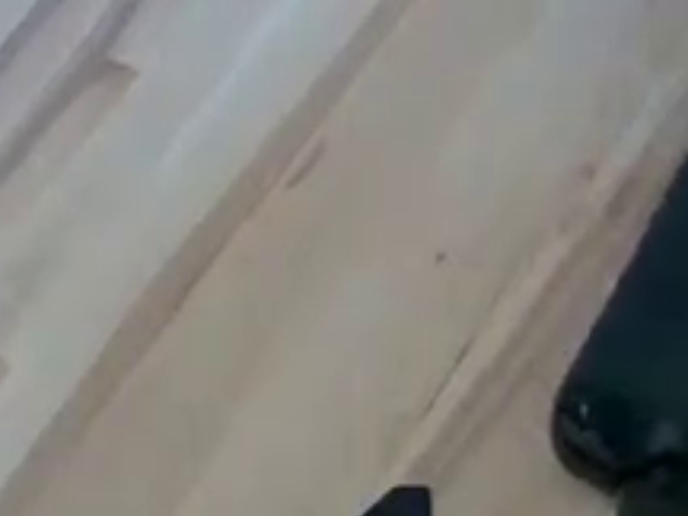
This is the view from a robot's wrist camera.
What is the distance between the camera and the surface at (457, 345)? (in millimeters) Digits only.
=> 238
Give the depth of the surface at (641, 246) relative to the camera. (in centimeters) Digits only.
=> 20.5
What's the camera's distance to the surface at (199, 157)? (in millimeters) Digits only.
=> 320
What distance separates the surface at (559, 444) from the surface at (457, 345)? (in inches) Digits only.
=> 1.8
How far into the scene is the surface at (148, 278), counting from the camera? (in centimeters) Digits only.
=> 30.3
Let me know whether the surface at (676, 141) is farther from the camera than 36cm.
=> No
